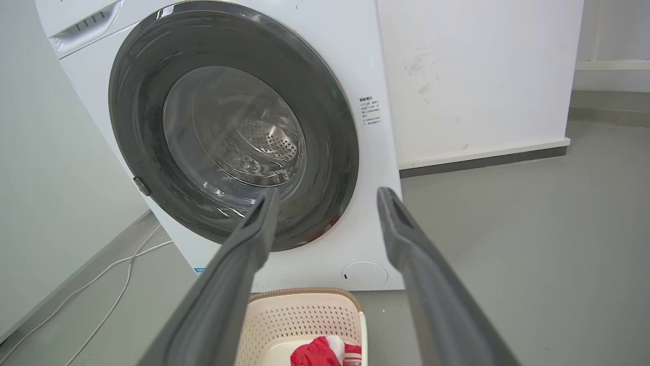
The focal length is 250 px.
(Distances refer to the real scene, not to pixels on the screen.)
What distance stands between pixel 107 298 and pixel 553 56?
74.13 inches

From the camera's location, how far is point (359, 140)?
0.450 metres

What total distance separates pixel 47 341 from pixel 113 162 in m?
0.781

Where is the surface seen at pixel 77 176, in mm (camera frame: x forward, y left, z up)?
(1082, 1091, 22)

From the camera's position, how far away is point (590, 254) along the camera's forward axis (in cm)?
61.1

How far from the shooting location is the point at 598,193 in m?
0.767

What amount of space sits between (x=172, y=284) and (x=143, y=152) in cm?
63.7

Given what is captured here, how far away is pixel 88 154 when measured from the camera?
1129mm

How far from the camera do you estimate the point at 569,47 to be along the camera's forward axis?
802 millimetres

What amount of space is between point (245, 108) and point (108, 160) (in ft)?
3.774

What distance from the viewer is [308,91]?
39.0 cm

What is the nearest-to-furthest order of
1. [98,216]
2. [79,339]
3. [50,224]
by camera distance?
[79,339] → [50,224] → [98,216]

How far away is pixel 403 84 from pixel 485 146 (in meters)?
0.429

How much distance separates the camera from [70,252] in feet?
3.392

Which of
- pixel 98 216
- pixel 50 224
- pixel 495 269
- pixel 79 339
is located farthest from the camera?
pixel 98 216

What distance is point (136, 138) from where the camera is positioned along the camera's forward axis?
50.5cm

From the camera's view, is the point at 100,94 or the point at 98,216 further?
the point at 98,216

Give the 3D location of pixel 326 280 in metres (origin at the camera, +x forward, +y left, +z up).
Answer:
(0.673, -0.010, -0.265)

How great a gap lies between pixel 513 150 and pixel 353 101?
914 millimetres

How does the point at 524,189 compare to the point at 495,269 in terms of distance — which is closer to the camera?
the point at 495,269

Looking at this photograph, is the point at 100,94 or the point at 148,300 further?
the point at 148,300

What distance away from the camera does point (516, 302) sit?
57.5 cm

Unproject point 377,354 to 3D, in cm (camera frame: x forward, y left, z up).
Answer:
(56.2, -12.6, -39.4)
